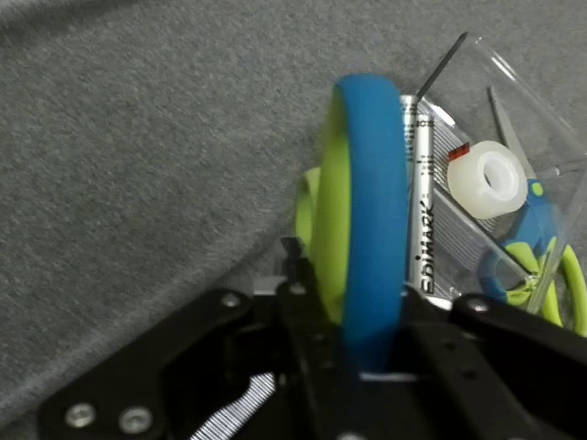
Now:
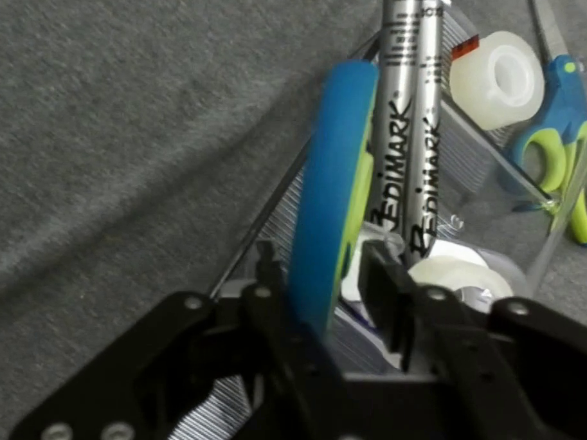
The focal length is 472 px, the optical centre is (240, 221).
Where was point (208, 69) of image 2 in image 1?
[224, 202]
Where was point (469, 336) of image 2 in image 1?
on the gripper
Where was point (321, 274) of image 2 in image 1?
moved
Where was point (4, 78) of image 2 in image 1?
[61, 216]
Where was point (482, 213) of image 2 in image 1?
hidden
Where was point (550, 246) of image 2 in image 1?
hidden
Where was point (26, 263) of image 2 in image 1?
[69, 369]
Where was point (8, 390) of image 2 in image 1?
out of view
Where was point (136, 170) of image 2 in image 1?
[163, 288]
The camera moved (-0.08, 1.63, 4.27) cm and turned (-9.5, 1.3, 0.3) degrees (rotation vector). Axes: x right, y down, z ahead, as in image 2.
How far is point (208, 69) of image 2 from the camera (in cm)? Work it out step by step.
Match in image 1: (224, 202)
Lens distortion: small
Corrected for the turn = (224, 202) rotated by (9.5, -1.3, -0.3) degrees = (212, 122)
Parallax in y = 122 − 69 = 53 px
Pixels from centre = 122 − 221 = -99 px
Depth = (focal length × move down − pixels from centre × move ahead) / parallax = (472 × 1.63 − (-99) × 4.27) / 53 = (769.36 − (-422.73)) / 53 = 1192.09 / 53 = 22.5 cm
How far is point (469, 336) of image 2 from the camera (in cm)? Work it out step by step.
Match in image 1: it moves with the camera, so can't triangulate
Depth ≈ 10.1 cm
